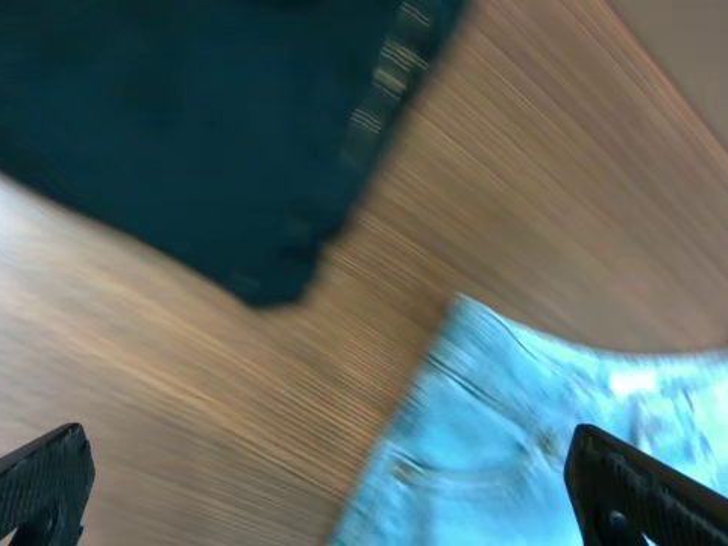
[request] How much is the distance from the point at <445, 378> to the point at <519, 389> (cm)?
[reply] My estimate is 5.6 centimeters.
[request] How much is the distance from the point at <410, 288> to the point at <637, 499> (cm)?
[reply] My estimate is 19.7 centimeters.
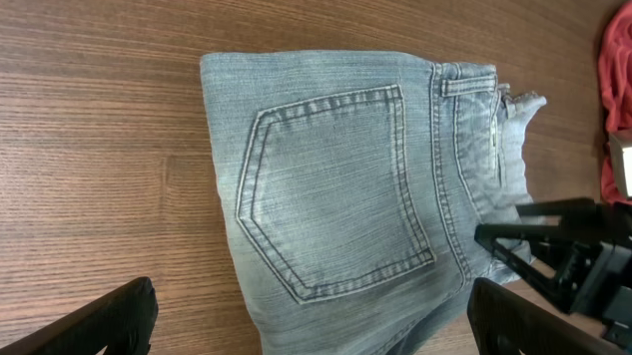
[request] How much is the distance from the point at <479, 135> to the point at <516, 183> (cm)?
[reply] My estimate is 7.0 centimeters.
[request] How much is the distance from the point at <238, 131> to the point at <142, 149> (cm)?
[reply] My estimate is 6.0 centimeters.
